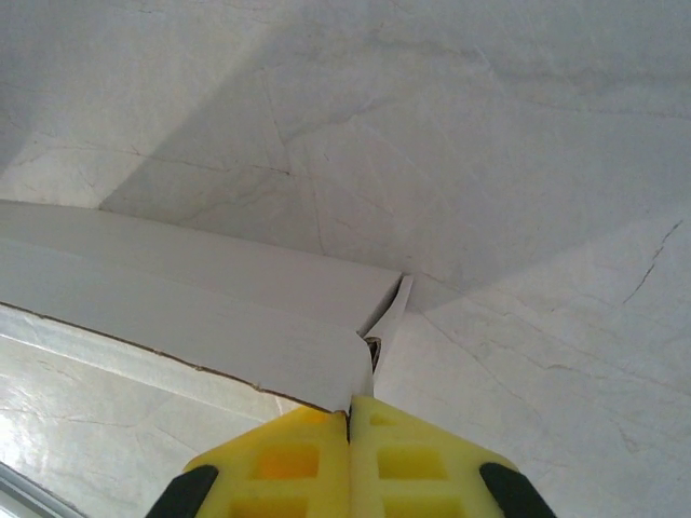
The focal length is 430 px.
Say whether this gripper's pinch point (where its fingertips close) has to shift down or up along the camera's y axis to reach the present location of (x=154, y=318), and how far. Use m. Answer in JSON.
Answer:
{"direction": "up", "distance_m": 0.022}

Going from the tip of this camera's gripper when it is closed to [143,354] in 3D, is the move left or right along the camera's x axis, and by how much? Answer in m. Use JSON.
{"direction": "left", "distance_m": 0.042}

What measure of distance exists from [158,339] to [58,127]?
245 millimetres

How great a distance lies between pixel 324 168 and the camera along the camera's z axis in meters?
0.229

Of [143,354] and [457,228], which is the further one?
[457,228]

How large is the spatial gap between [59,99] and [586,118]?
0.983 feet

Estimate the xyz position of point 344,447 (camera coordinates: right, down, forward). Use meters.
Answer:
(0.001, 0.031, 0.069)

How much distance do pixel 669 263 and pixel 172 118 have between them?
271mm

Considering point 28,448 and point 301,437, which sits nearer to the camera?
point 301,437

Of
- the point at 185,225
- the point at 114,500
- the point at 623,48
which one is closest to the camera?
the point at 623,48

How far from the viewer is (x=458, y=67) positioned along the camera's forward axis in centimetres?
20.8

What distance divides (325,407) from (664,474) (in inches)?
8.75

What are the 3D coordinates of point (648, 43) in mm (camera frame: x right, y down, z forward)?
(138, -97, 188)

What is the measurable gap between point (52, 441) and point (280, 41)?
309mm

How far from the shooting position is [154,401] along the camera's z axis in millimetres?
273

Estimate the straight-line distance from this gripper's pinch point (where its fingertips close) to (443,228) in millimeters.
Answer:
146

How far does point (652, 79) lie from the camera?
0.622 ft

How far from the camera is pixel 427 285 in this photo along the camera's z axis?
0.736ft

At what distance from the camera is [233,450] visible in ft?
0.225

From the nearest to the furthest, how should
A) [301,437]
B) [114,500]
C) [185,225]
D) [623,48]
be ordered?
[301,437], [623,48], [185,225], [114,500]

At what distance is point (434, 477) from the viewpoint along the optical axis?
69 mm

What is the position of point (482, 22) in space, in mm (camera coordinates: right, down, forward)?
(68, -115, 203)

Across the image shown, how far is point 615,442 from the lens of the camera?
0.212 metres

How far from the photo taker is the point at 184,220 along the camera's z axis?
0.252 meters

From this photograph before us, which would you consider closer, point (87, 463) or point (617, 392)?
point (617, 392)

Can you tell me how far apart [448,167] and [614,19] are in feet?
0.315

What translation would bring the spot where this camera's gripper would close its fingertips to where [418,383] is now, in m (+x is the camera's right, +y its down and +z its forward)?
(0.041, 0.032, 0.139)
